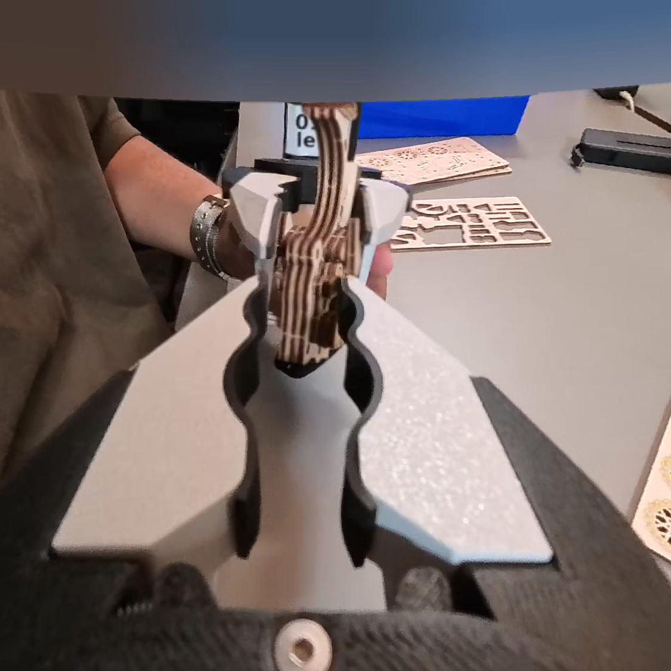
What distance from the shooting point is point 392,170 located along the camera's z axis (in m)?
0.55

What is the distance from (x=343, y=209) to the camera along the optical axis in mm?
156

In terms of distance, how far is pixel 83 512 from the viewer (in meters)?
0.07

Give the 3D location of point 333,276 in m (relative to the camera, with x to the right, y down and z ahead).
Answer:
(-0.001, -0.019, 0.150)

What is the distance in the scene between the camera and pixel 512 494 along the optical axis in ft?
0.24

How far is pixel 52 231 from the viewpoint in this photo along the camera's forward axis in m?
0.27

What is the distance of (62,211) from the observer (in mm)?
276

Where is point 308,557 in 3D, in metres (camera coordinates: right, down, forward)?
(-0.015, 0.111, 0.244)

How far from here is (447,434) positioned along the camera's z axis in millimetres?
83

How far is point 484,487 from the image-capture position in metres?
0.07

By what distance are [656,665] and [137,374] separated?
0.284 feet

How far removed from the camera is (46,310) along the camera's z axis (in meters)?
0.25

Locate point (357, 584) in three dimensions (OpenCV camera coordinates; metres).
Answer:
(0.009, 0.119, 0.236)

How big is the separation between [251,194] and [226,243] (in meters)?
0.14
